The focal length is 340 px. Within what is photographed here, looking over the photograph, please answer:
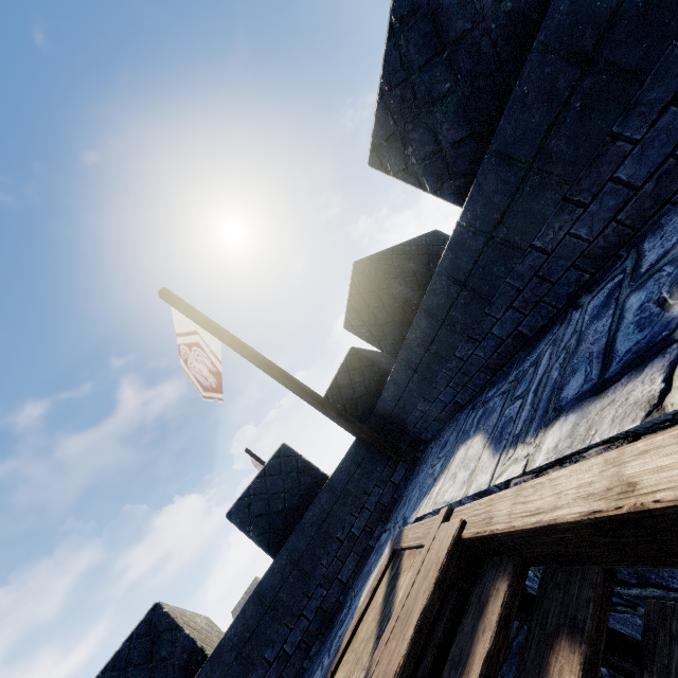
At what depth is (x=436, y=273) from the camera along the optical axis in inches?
118

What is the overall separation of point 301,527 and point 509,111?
507cm

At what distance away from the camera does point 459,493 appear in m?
2.42

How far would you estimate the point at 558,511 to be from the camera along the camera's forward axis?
44.4 inches

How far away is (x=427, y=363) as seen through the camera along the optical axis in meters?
3.98

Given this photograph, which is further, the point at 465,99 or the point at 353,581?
the point at 353,581

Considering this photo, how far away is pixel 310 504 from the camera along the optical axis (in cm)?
517

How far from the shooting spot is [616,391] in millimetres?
1295

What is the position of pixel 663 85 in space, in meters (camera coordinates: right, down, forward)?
(1.47, -1.15, 1.54)

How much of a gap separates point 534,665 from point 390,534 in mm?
2971

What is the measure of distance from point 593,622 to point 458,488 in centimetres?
135

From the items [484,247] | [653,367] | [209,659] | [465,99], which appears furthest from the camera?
[209,659]

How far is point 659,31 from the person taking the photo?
1439mm

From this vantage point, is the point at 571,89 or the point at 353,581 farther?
the point at 353,581

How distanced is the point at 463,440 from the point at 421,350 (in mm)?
1067

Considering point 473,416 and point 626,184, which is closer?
point 626,184

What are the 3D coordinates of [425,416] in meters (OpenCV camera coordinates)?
(1.24, 1.12, 4.88)

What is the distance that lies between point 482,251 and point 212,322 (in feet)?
17.0

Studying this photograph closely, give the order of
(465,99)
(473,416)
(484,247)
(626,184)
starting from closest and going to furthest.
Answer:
(626,184) → (465,99) → (484,247) → (473,416)

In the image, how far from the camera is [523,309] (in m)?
2.75

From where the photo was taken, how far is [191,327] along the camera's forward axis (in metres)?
6.93

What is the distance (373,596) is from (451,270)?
295 cm

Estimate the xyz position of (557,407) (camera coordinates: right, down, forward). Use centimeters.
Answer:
(110, 34, 171)
